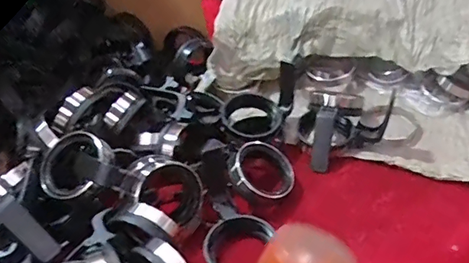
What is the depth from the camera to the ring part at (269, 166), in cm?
50.2
